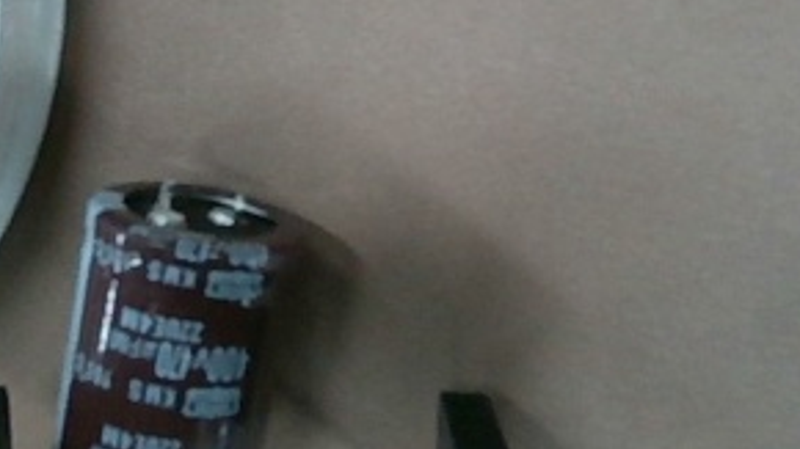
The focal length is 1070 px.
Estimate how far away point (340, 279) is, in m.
0.160
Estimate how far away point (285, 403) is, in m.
0.164
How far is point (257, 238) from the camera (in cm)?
14.0
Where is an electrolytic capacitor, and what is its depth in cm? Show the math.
Pixel: (172, 364)
Edge pixels: (66, 359), (262, 391)
Span in pixels = sqrt((262 - 66)^2 + (391 - 359)^2) = 199 px
Actual span ≈ 2.6 cm
Distance = focal length * actual span / span in pixels = 1070 * 2.6 / 199 = 14.0 cm
